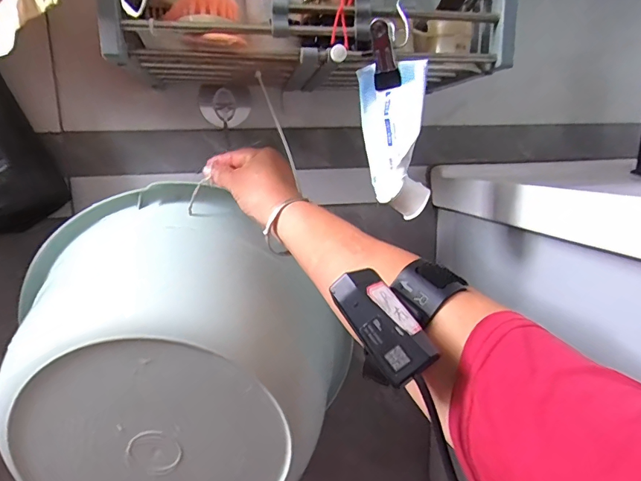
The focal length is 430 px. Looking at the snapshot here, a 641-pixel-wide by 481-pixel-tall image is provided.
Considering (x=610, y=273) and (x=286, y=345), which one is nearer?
(x=610, y=273)

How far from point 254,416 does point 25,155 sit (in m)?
0.37

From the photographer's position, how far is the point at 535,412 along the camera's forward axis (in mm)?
211

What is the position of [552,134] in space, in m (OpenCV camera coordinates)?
(0.339, -0.155, 0.633)

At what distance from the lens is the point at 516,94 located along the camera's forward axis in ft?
3.04

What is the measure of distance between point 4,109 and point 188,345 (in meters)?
0.35

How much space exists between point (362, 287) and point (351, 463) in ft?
1.66

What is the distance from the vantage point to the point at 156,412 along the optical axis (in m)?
0.36

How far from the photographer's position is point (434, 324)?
0.27 m

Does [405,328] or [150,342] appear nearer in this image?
[405,328]

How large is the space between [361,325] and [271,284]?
0.19 m

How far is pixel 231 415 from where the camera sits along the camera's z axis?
366mm

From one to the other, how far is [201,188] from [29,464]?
0.941ft

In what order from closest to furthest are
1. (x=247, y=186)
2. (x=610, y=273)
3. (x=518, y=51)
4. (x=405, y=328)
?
(x=405, y=328) < (x=610, y=273) < (x=247, y=186) < (x=518, y=51)

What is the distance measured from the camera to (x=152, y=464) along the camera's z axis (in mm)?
381

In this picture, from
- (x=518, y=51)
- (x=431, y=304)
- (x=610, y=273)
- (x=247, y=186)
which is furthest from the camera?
(x=518, y=51)

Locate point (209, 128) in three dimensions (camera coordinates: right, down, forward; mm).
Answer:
(-138, -139, 539)

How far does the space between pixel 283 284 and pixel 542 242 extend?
0.25 meters

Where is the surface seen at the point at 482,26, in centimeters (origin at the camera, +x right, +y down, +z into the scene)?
(15.6, -20.7, 41.9)

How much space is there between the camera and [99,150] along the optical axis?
53.2 centimetres

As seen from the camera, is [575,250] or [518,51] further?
[518,51]

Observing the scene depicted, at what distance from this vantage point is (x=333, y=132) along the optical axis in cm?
55.2

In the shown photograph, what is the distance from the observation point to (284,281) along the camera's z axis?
43.0 cm
